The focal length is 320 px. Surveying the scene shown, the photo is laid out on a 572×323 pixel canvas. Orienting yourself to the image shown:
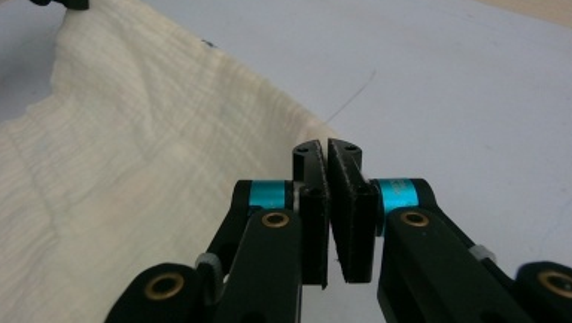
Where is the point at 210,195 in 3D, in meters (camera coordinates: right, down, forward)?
(-0.045, 0.020, 0.194)

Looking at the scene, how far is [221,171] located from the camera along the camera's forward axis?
0.20 metres

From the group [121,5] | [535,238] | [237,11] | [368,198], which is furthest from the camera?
[237,11]

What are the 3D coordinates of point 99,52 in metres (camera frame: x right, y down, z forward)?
(-0.149, -0.087, 0.256)

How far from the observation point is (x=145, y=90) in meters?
0.24

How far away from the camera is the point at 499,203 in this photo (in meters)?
0.16

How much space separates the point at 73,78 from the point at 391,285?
29.8cm

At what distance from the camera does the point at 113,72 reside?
253 millimetres

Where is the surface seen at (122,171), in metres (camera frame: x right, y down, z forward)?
(-0.109, 0.007, 0.218)

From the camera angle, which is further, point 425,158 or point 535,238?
point 425,158

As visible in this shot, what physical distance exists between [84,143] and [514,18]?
33.2 cm

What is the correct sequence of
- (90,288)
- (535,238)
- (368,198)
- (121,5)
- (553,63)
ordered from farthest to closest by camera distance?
(121,5), (553,63), (90,288), (535,238), (368,198)

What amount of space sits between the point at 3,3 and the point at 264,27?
14.89 inches

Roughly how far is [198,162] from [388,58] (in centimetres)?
15.2

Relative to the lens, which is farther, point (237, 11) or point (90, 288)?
point (237, 11)

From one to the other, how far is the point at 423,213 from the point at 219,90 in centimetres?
16.9

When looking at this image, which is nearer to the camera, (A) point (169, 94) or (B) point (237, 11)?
(A) point (169, 94)

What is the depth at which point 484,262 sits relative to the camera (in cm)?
6.2

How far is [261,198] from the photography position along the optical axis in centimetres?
8.4

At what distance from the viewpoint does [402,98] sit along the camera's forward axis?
0.688 ft

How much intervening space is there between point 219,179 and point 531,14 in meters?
0.25

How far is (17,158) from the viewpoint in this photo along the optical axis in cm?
24.4

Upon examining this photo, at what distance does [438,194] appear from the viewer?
17.0 cm
